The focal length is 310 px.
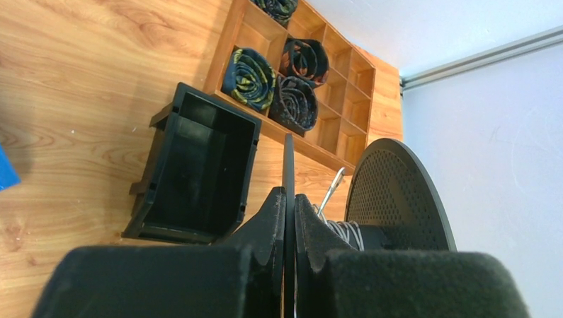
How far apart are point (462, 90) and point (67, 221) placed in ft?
2.939

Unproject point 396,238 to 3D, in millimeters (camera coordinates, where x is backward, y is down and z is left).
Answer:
(-187, 50, -72)

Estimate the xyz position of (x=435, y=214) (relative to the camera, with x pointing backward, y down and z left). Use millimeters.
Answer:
(-152, 28, -78)

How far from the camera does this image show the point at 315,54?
1.745 feet

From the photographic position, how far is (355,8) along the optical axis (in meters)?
0.616

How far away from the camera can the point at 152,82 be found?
16.22 inches

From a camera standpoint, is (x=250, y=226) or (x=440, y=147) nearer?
(x=250, y=226)

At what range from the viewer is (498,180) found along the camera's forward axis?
2.334ft

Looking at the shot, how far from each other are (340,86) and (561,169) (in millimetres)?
506

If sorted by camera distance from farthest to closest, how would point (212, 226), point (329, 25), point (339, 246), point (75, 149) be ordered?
point (329, 25)
point (212, 226)
point (75, 149)
point (339, 246)

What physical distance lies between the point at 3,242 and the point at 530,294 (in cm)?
90.0

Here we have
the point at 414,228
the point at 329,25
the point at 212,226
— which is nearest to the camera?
the point at 414,228

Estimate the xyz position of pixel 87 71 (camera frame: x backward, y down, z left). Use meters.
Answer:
(-0.365, -0.104, 0.228)

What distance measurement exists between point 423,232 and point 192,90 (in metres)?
0.295

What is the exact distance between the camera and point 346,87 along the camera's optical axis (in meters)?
0.614

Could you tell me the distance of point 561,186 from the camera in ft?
2.031

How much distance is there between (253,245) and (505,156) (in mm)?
828

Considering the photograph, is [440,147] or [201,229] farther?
[440,147]

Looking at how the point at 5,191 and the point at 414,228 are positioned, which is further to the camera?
the point at 5,191

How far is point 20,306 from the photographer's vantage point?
11.94 inches

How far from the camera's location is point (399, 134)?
0.821 metres

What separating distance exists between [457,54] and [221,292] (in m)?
0.918

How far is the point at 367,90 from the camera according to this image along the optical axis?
679mm
